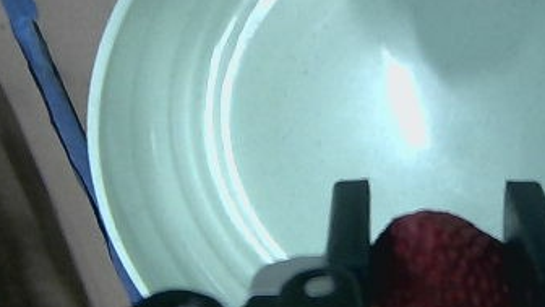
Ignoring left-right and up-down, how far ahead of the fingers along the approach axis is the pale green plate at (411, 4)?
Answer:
Roughly 3.8 centimetres
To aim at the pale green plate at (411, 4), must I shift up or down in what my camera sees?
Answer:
Up
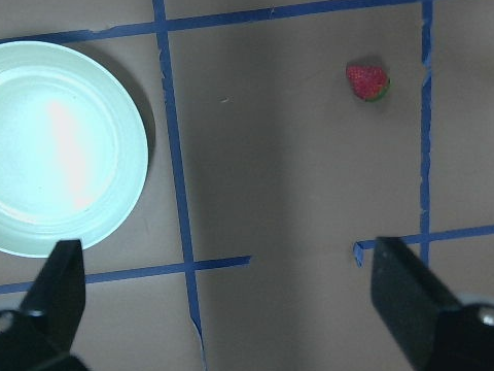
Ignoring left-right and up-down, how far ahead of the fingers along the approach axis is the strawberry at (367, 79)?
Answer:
Roughly 27.4 centimetres
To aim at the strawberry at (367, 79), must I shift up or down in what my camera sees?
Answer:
Up
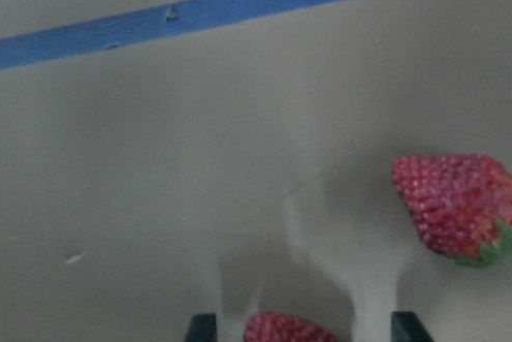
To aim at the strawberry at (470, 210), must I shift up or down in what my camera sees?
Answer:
Up
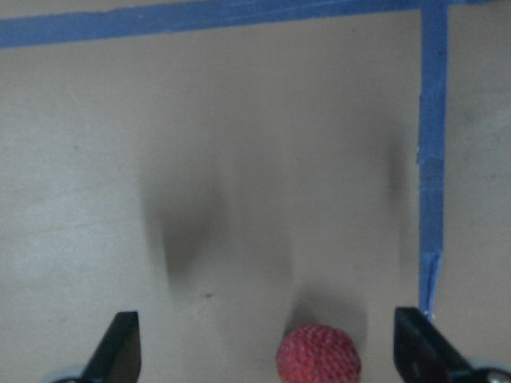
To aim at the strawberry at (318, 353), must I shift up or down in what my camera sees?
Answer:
Down
